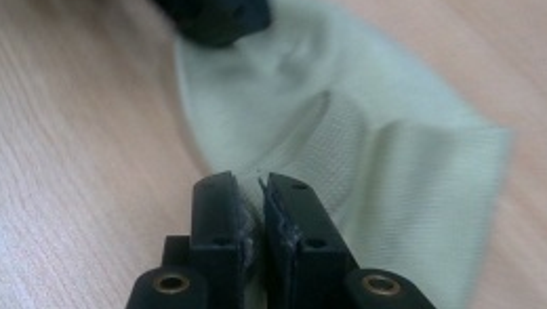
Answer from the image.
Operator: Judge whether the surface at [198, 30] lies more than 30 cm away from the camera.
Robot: no
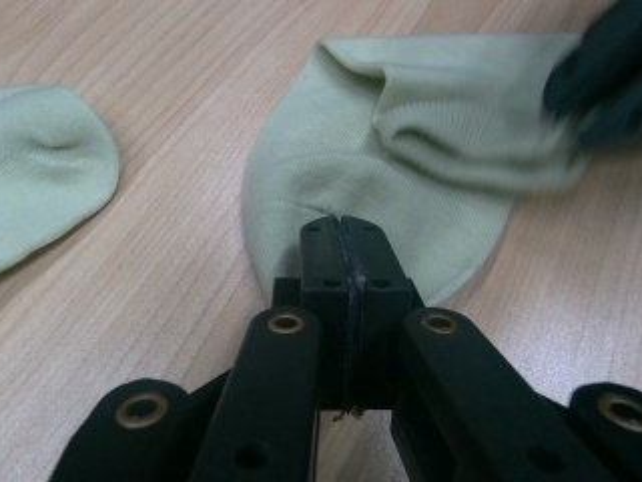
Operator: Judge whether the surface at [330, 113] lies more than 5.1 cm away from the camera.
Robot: yes
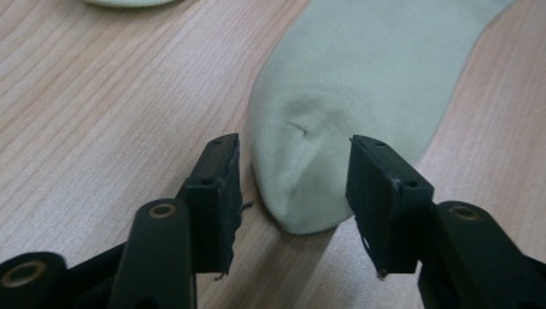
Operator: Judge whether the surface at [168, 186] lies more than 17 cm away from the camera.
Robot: no
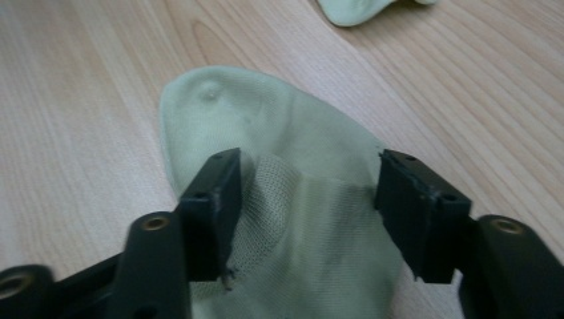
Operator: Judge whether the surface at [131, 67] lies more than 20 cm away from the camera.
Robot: no
